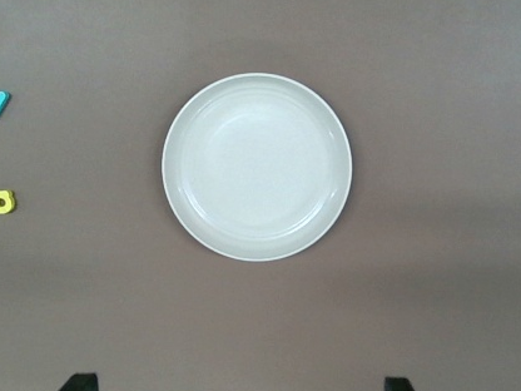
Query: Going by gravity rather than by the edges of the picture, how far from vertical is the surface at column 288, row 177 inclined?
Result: approx. 89 deg
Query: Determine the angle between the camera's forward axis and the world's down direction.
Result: approx. 12 deg
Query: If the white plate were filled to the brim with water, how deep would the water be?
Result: approx. 1.8 cm
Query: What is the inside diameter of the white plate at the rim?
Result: approx. 18.7 cm
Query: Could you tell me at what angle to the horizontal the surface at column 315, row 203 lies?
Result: approx. 24 deg
